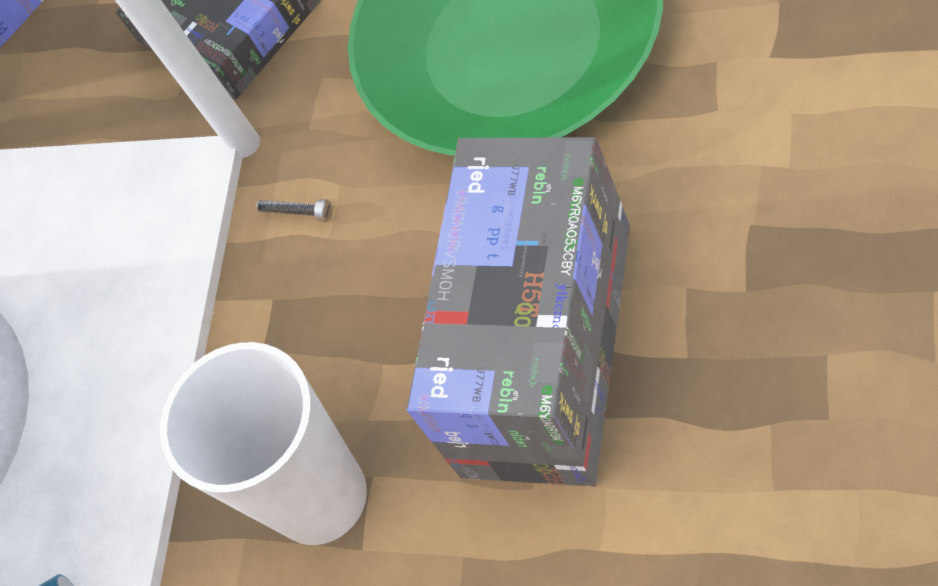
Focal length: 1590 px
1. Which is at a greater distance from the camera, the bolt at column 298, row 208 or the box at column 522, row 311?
The bolt
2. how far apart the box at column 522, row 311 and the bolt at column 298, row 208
18.9 centimeters
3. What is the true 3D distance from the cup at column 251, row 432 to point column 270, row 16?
24.9 centimeters
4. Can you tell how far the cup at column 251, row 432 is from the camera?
70.9 centimeters
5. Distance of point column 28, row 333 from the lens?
81.1 centimeters
